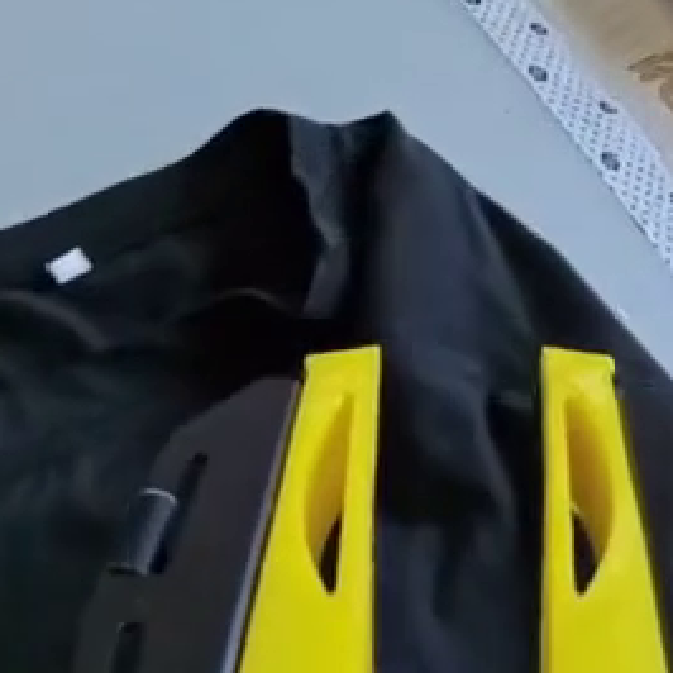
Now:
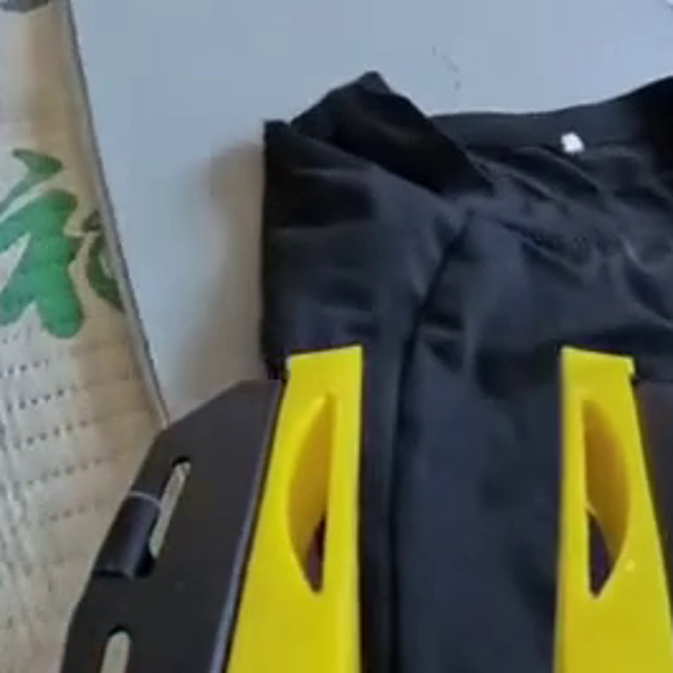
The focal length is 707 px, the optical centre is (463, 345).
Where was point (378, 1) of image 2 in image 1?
out of view
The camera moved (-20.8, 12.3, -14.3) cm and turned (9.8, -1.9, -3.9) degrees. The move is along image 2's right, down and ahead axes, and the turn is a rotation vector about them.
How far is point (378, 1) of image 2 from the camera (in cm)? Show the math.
In image 1: out of view, so can't triangulate
Depth ~ 43.4 cm
